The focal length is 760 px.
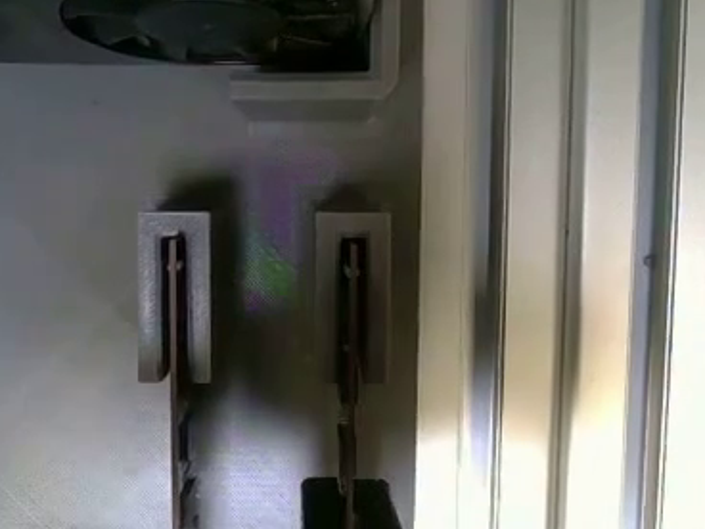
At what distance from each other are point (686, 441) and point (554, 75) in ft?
0.304

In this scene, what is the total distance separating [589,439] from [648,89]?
0.272ft

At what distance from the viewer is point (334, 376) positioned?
17.0cm

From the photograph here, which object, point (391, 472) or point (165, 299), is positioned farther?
point (391, 472)

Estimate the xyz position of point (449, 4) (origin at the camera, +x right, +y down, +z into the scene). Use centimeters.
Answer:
(2.2, -5.8, 17.3)

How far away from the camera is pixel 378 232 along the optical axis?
156mm

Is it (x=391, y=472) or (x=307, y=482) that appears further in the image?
(x=391, y=472)

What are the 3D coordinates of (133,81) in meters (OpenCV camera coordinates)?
(-0.049, -0.041, 0.166)

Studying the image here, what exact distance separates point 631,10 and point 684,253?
0.187 ft

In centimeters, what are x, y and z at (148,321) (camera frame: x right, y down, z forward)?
(-4.2, 1.2, 15.1)

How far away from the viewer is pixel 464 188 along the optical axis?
0.177 m

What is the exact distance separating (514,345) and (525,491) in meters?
0.036

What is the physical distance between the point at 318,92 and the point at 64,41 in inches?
2.14

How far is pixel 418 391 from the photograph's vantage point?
0.591 ft

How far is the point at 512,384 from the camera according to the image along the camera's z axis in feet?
0.598

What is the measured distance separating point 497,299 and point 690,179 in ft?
0.172

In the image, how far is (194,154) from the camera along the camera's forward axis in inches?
6.64

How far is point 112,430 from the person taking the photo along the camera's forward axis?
174 mm

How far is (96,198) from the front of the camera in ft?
0.552

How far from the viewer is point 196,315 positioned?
153 millimetres
